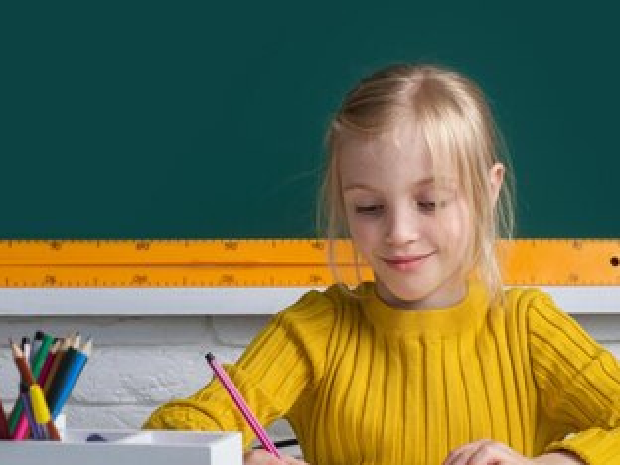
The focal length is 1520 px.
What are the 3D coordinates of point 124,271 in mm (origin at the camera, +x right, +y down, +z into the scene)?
(-249, 52, 2078)

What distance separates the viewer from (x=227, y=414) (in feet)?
4.76

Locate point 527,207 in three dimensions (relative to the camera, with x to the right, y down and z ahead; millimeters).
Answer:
(296, -34, 2056)

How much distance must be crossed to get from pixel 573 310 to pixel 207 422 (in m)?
0.74

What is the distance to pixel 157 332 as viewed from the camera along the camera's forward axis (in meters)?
2.08

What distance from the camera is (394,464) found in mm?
1574

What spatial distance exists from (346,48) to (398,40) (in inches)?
2.8

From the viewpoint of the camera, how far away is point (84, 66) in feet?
6.89

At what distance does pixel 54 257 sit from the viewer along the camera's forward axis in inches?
82.0

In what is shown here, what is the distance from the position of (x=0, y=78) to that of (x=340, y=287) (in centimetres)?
71

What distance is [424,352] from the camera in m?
1.57

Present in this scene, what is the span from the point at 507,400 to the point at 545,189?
534 millimetres

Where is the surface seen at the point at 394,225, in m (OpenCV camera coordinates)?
(0.08, -0.01, 1.46)

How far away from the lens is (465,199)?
152 cm

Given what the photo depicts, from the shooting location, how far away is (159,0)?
2.09 meters

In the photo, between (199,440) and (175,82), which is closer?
(199,440)

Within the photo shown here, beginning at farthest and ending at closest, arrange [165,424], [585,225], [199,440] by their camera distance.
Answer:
[585,225]
[165,424]
[199,440]

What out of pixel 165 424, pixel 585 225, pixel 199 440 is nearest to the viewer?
pixel 199 440

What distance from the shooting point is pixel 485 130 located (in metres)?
1.60

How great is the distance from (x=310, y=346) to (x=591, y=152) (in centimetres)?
65

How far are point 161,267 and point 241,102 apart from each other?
0.81 ft

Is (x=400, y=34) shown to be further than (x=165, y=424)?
Yes

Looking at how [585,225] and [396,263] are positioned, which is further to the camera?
[585,225]
